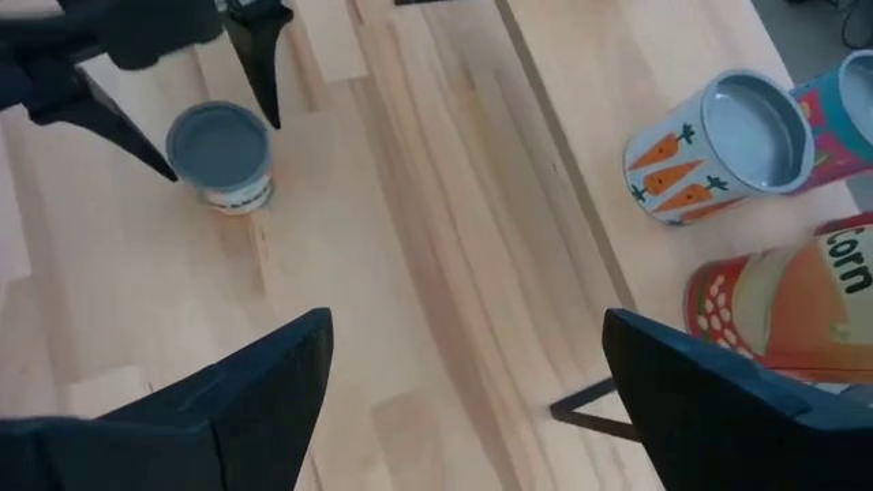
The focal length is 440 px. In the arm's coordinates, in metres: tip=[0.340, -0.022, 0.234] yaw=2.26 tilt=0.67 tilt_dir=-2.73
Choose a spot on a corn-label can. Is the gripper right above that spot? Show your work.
Corn-label can: at (790, 307)
Going straight down, the gripper lands at: (377, 360)
Offset right in the picture ≈ 0.157 m
Offset up in the picture ≈ 0.017 m
Picture right, in the arm's axes = (cos(yaw), sin(yaw)) = (cos(2.26), sin(2.26)) = (-0.636, 0.772)
Picture up, in the arm's axes = (-sin(yaw), cos(yaw)) = (-0.772, -0.636)
Move = offset right × picture right + offset up × picture up = 0.157 × (-0.636, 0.772) + 0.017 × (-0.772, -0.636) = (-0.113, 0.110) m
Target = tip + move = (0.340, -0.022) + (-0.113, 0.110) = (0.227, 0.088) m
Distance to move = √((-0.113)² + 0.110²) = 0.158 m
Lined up (within 0.02 m)? 0.158 ≥ 0.02, so no
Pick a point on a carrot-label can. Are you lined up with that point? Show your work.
Carrot-label can: at (709, 143)
Going straight down, the gripper lands at: (377, 360)
Offset right in the picture ≈ 0.127 m
Offset up in the picture ≈ 0.090 m
Picture right, in the arm's axes = (cos(yaw), sin(yaw)) = (cos(2.26), sin(2.26)) = (-0.636, 0.772)
Picture up, in the arm's axes = (-sin(yaw), cos(yaw)) = (-0.772, -0.636)
Move = offset right × picture right + offset up × picture up = 0.127 × (-0.636, 0.772) + 0.090 × (-0.772, -0.636) = (-0.150, 0.041) m
Target = tip + move = (0.340, -0.022) + (-0.150, 0.041) = (0.190, 0.019) m
Distance to move = √((-0.150)² + 0.041²) = 0.156 m
Lined up (within 0.02 m)? 0.156 ≥ 0.02, so no
